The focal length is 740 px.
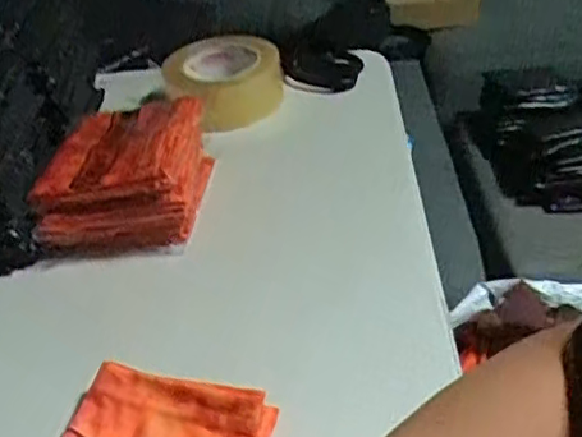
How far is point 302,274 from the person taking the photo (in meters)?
0.735

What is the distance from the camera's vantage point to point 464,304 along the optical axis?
2.981ft

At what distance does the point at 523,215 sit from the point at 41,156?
964mm

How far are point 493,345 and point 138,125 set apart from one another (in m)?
0.573

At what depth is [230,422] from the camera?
0.429 metres

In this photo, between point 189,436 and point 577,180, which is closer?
point 189,436

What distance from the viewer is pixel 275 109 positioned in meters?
0.782

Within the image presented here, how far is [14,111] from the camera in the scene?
0.595 m

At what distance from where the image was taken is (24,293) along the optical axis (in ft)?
1.987

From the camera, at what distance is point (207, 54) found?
30.66 inches

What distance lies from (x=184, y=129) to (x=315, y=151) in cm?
19.1

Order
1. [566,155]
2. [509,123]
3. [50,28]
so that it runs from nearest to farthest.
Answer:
[50,28]
[566,155]
[509,123]

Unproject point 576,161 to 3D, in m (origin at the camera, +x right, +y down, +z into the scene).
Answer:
(0.501, -0.100, 1.298)

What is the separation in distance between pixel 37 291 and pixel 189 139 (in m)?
0.179

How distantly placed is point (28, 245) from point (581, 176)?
40.41 inches

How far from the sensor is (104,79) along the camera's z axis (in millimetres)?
818

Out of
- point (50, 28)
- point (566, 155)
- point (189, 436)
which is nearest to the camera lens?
point (189, 436)

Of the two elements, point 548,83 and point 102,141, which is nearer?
point 102,141

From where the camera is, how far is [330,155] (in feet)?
2.508

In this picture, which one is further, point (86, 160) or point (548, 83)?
point (548, 83)

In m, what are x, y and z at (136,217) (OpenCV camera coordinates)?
(-0.121, -0.001, 0.577)

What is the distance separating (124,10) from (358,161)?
1.074 meters

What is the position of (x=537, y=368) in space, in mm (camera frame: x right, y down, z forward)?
(130, 79, 387)
